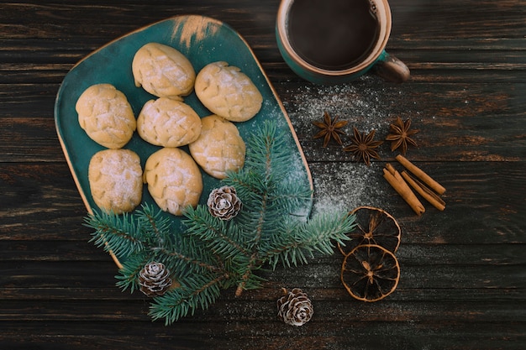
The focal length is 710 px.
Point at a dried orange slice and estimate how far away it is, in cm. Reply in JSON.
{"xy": [373, 230], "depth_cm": 65.8}
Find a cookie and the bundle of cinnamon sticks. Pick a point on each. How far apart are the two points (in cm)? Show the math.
Cookie: at (173, 180), depth ≈ 63.3 cm
Bundle of cinnamon sticks: at (415, 184), depth ≈ 66.7 cm
Offset across the image ≈ 22.3 cm
Depth offset = 66.7 − 63.3 = 3.4 cm
Straight-line distance = √(offset across the image² + depth offset²) = √(22.3² + 3.4²) = 22.6 cm
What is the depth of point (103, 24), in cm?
67.9
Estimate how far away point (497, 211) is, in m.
0.68
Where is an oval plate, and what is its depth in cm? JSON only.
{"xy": [120, 75], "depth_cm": 65.9}
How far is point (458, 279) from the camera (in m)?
0.67
